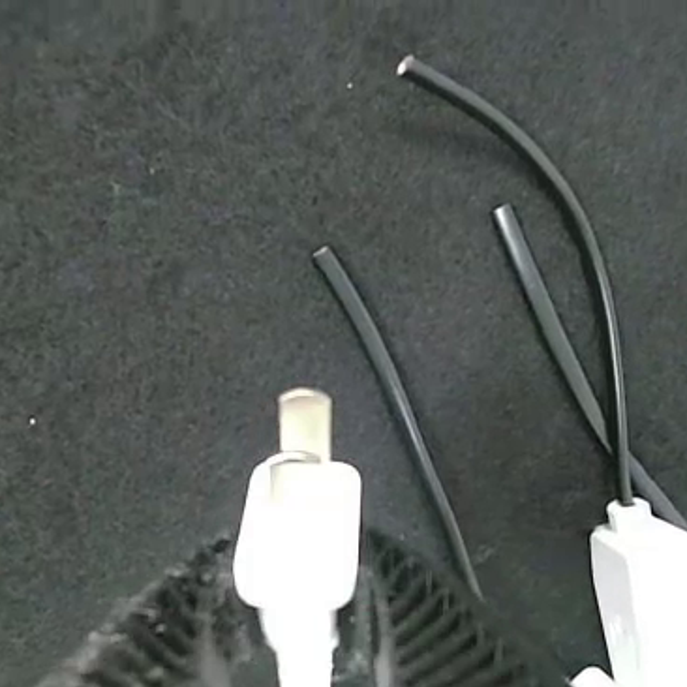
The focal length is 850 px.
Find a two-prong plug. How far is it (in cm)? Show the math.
Pixel: (301, 509)
Edges: (237, 546), (356, 563)
Size in the image = √((356 - 237)² + (563 - 546)²) = 120 px
True size ≈ 1.7 cm
Distance from the camera = focal length · true size / size in the image = 850 · 1.7 / 120 = 12.0 cm
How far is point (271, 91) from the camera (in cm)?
18.5
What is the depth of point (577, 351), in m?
0.216
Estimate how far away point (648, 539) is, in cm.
21.2
